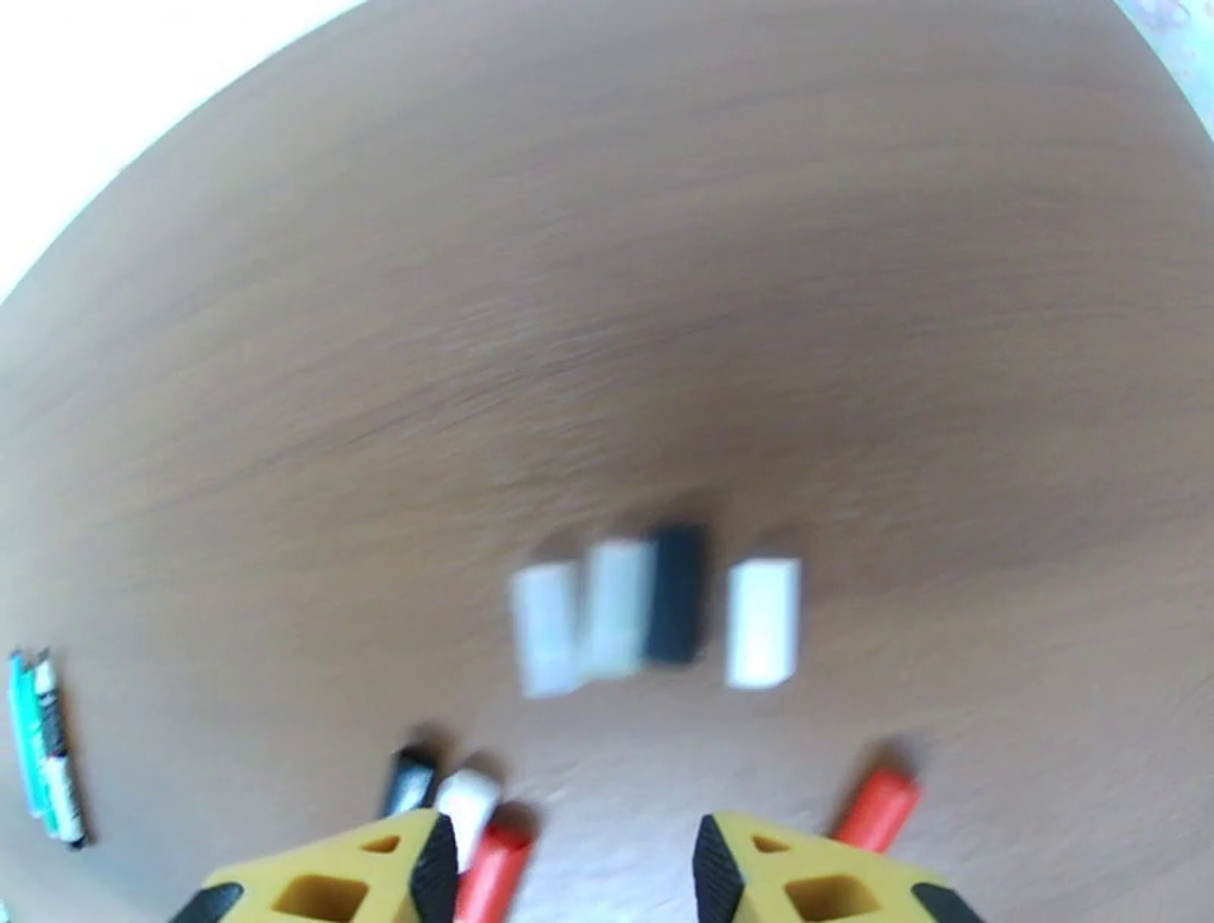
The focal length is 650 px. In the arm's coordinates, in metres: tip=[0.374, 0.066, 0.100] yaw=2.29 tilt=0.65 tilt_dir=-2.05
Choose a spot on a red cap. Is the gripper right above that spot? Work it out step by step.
Red cap: pixel (886, 799)
Going straight down, the gripper lands at: (684, 719)
Gap right in the picture ≈ 0.059 m
Gap up in the picture ≈ -0.022 m
Picture right, in the arm's axes = (cos(yaw), sin(yaw)) = (cos(2.29), sin(2.29)) = (-0.659, 0.752)
Picture up, in the arm's axes = (-sin(yaw), cos(yaw)) = (-0.752, -0.659)
Move = gap right × picture right + gap up × picture up = 0.059 × (-0.659, 0.752) + (-0.022) × (-0.752, -0.659) = (-0.022, 0.059) m
Target = tip + move = (0.374, 0.066) + (-0.022, 0.059) = (0.352, 0.125) m
Distance to move = √((-0.022)² + 0.059²) = 0.063 m
Lined up (within 0.02 m)? 0.063 ≥ 0.02, so no
